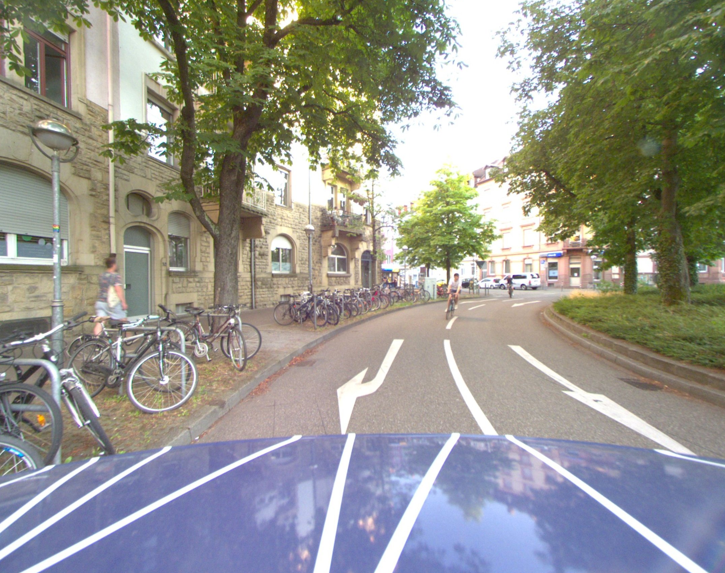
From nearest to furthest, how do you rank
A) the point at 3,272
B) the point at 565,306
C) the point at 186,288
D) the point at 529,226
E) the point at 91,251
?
the point at 3,272, the point at 91,251, the point at 186,288, the point at 565,306, the point at 529,226

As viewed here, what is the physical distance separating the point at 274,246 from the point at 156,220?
6.28 meters

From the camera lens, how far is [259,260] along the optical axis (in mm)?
13997

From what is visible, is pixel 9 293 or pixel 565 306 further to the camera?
pixel 565 306

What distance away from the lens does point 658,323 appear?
733 cm

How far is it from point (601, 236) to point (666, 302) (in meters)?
8.87

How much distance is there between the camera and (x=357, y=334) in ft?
30.8

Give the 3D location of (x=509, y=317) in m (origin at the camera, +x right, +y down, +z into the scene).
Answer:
(6.04, 1.25, 13.01)

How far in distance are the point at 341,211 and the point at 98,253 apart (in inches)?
510

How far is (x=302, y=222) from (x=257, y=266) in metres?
4.16

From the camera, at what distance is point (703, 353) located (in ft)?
16.7

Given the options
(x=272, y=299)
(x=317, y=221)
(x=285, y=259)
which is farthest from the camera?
(x=317, y=221)

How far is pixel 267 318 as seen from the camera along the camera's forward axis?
38.7 ft

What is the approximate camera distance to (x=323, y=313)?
909cm

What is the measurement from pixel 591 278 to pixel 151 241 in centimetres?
4101

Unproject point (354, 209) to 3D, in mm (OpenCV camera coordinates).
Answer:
(-623, -5284, 21024)

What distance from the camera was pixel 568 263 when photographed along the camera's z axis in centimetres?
3590

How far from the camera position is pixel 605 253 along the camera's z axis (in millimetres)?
16388

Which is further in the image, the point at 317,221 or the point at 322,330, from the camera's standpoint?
the point at 317,221

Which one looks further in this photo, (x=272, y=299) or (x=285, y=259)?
(x=285, y=259)

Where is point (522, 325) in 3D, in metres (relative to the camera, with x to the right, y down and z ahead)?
(5.60, 1.36, 11.10)

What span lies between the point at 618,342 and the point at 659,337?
63 cm

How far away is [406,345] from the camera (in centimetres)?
776
